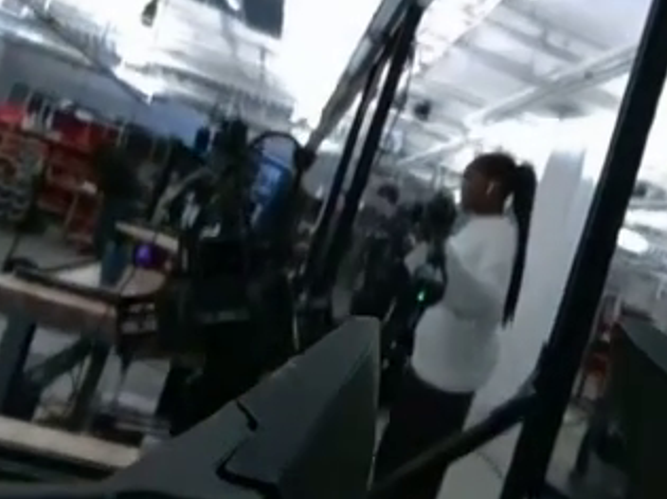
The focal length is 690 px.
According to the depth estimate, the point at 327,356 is 4 in from the camera.
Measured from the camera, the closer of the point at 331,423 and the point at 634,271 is the point at 331,423.
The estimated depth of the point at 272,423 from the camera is 3 in.
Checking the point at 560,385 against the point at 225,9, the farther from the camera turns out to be the point at 225,9.
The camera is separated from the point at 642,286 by 184 in.
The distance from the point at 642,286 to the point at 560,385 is 171 in.
